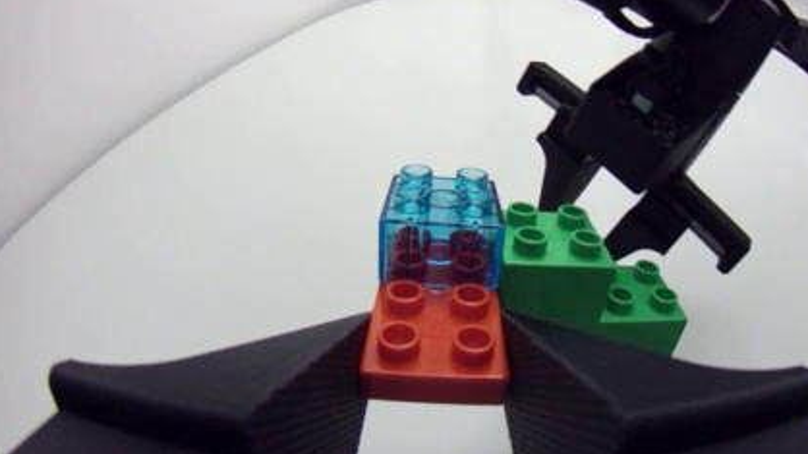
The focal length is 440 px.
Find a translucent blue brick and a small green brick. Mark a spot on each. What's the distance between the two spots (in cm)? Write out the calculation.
Translucent blue brick: at (441, 219), depth ≈ 11.1 cm
Small green brick: at (557, 275), depth ≈ 11.1 cm
Offset in the image plane ≈ 3.4 cm
Depth offset = 11.1 − 11.1 = 0.0 cm
Distance = √(offset in the image plane² + depth offset²) = √(3.4² + 0.0²) = 3.4 cm
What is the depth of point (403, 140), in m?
0.447
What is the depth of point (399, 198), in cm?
11.9
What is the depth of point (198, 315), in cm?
29.8
